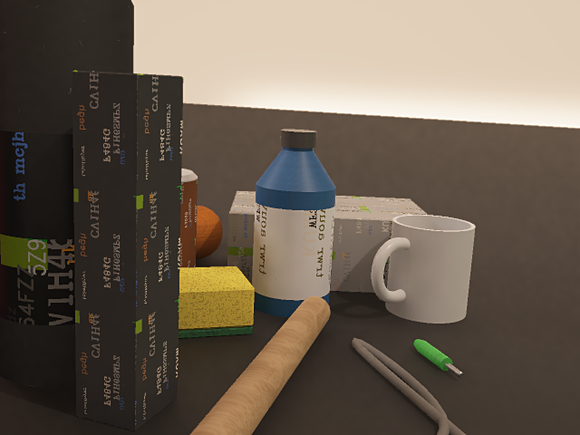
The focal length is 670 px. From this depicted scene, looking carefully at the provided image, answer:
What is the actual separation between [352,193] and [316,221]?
690 mm

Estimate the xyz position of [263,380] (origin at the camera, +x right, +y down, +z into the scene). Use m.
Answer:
(-0.015, 0.093, 0.384)

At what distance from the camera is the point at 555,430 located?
393mm

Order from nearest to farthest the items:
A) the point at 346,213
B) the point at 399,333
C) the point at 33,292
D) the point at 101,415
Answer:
1. the point at 101,415
2. the point at 33,292
3. the point at 399,333
4. the point at 346,213

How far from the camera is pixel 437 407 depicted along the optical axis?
0.401 m

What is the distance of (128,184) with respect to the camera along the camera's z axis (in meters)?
0.342

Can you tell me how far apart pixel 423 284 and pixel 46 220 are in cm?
30.6

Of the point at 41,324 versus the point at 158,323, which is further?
the point at 41,324

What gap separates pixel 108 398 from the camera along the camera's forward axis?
36.9cm

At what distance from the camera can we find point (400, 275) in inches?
22.47

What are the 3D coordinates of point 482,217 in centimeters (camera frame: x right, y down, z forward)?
(30.3, -0.1, 106.2)

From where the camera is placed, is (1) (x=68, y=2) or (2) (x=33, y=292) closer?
(1) (x=68, y=2)

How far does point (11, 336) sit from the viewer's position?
412 mm

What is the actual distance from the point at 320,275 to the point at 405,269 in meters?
0.072

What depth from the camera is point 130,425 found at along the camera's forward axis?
367 mm

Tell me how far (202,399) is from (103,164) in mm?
157

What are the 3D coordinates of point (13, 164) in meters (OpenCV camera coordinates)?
(-0.160, -0.031, 0.390)

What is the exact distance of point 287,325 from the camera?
468mm

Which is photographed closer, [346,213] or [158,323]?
[158,323]

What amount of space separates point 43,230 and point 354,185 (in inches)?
38.68

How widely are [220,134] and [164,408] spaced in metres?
2.079

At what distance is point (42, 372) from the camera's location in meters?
0.412

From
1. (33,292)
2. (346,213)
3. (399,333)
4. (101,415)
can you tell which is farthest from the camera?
(346,213)
